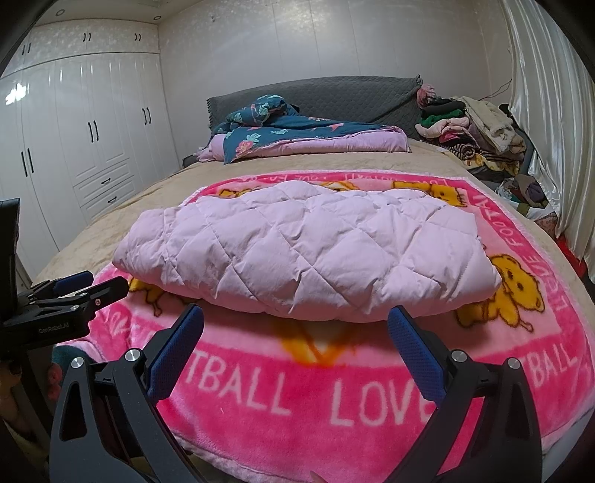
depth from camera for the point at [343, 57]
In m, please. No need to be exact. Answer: 1.7
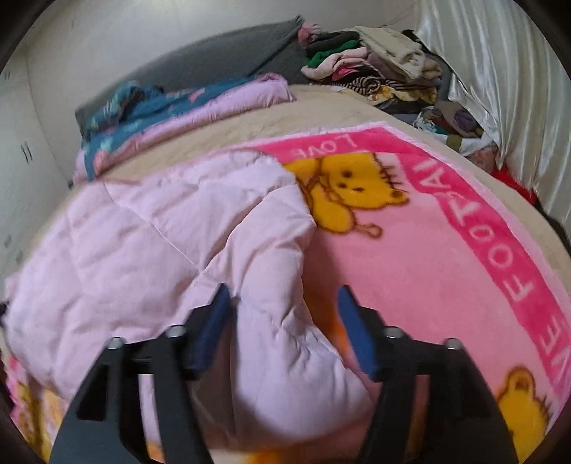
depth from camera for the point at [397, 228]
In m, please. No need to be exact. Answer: 0.2
